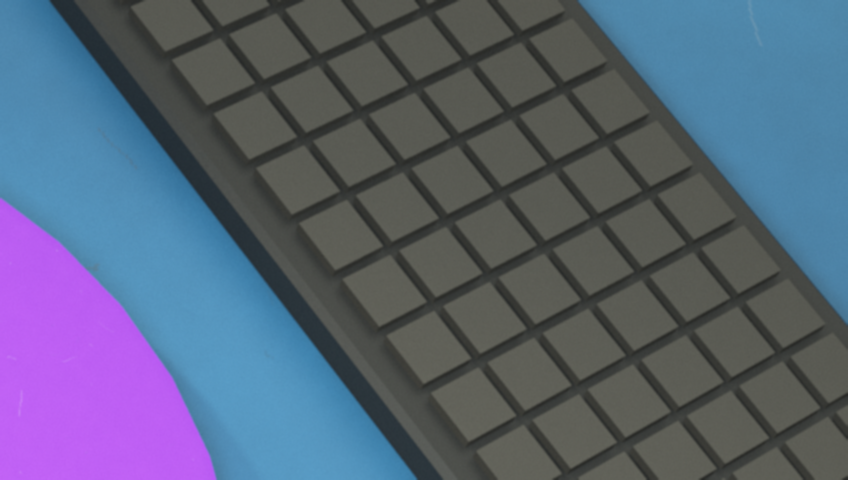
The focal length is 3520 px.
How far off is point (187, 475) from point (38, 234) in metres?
0.074

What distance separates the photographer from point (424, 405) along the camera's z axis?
0.883 meters

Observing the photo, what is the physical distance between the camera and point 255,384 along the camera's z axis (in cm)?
88.9

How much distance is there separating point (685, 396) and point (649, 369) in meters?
0.012

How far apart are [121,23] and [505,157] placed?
0.107m

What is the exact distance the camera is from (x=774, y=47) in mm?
1003

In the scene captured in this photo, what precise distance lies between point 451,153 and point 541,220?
30 millimetres

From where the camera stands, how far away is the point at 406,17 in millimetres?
950

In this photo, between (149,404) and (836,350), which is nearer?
(149,404)

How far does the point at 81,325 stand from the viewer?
862 mm

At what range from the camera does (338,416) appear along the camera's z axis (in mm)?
891

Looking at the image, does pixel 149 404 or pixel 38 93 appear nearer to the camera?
pixel 149 404

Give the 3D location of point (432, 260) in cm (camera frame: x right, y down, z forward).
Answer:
(0.2, 0.5, 90.5)

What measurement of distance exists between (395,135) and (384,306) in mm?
54

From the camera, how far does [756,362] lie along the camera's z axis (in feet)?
3.008

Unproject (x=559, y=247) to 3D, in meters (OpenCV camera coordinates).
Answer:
(0.035, 0.002, 0.919)

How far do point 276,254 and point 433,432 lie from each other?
6.2cm

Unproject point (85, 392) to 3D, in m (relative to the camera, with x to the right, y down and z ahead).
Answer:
(-0.082, 0.037, 0.855)

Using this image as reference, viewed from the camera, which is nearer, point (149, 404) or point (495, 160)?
point (149, 404)

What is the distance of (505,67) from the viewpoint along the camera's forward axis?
3.109 ft

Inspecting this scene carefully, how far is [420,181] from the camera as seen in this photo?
91.9 centimetres
